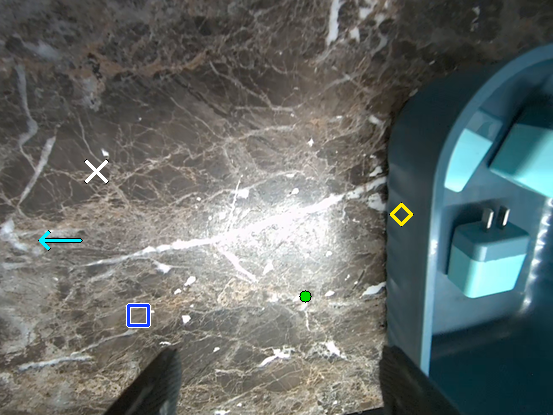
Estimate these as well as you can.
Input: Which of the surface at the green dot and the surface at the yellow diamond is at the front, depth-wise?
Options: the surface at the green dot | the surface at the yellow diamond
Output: the surface at the yellow diamond
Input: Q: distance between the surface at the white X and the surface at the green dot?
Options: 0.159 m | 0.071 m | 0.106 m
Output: 0.159 m
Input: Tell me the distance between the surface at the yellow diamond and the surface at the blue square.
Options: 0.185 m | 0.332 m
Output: 0.185 m
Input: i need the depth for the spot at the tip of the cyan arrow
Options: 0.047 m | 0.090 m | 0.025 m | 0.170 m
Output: 0.170 m
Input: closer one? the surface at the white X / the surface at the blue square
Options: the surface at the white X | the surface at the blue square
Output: the surface at the white X
